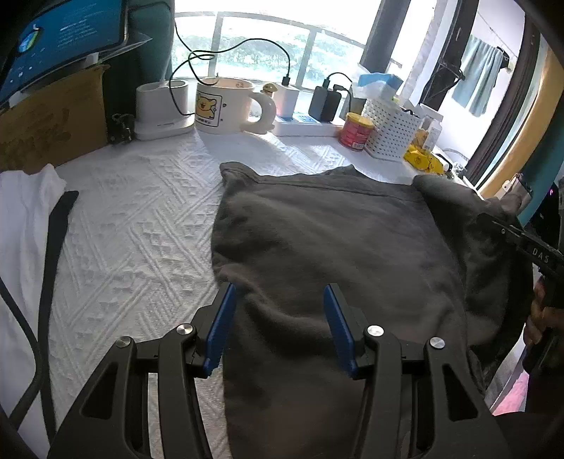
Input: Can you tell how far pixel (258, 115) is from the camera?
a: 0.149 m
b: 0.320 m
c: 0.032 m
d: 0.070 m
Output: b: 0.320 m
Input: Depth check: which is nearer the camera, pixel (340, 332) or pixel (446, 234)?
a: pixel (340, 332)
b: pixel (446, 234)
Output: a: pixel (340, 332)
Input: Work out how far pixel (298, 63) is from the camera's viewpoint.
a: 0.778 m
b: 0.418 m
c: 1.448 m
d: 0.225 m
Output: c: 1.448 m
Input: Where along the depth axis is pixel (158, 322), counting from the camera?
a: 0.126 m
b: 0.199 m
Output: a: 0.126 m
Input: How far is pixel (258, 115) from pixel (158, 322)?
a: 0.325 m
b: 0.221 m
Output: a: 0.325 m
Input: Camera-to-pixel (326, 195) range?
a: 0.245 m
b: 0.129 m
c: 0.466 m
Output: a: 0.245 m
